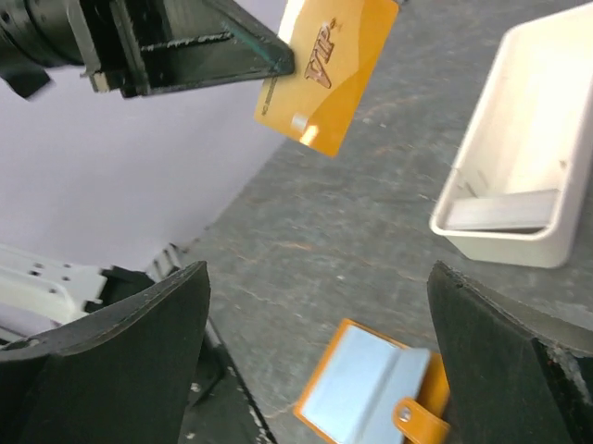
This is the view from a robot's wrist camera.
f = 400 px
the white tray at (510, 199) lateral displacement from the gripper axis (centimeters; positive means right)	15
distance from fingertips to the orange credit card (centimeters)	13
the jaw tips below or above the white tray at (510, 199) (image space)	below
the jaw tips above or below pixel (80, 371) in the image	above
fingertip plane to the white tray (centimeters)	13
